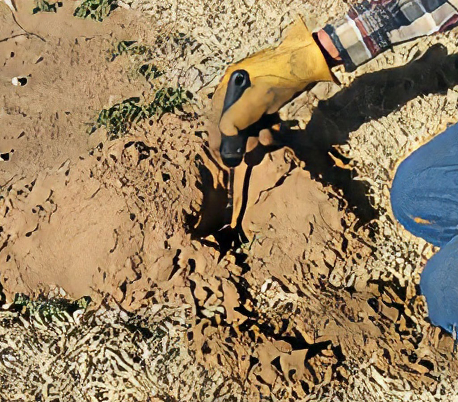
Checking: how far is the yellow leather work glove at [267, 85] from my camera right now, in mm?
~910 mm
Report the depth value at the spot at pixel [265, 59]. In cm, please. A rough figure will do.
~92 cm
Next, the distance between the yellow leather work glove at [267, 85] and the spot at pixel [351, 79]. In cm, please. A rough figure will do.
~11 cm
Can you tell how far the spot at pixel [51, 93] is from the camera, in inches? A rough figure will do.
~38 in
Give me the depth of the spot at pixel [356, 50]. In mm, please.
~908 mm
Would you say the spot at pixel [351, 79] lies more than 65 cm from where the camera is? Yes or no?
yes
